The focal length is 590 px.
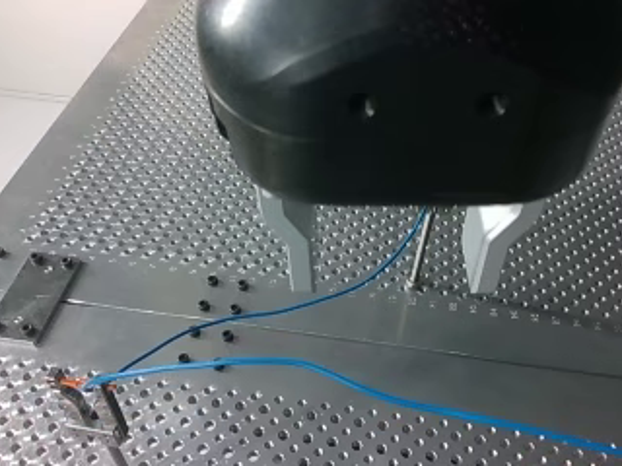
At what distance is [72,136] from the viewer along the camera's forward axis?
0.736 meters

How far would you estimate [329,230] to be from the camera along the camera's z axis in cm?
63.9

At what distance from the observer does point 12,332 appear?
0.535 metres

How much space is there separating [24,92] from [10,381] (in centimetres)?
165.5

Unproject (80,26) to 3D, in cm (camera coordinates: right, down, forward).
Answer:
(-63.5, -57.3, 170.6)

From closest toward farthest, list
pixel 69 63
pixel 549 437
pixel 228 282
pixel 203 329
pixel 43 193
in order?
1. pixel 549 437
2. pixel 203 329
3. pixel 228 282
4. pixel 43 193
5. pixel 69 63

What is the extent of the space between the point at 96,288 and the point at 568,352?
450 millimetres

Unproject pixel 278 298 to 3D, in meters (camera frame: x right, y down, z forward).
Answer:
(-0.031, 0.063, 0.573)

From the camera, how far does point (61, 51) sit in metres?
1.782

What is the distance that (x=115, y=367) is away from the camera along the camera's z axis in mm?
518

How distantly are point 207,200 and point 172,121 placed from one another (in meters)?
0.157

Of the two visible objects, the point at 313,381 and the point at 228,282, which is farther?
the point at 228,282

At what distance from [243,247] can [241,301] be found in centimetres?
7.1

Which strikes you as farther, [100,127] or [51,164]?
[100,127]

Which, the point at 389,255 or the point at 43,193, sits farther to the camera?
the point at 43,193

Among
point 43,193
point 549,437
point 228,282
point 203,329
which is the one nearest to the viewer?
point 549,437

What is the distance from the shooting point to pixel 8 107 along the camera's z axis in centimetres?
190.1

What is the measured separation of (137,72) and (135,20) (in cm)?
15.0

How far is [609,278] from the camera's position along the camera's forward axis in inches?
23.55

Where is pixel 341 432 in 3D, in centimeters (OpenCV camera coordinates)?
(2.5, 16.3, 47.9)

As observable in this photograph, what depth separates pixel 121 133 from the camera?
0.745 metres

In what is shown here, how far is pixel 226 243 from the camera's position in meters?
0.623

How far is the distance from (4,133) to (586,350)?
1.769 m
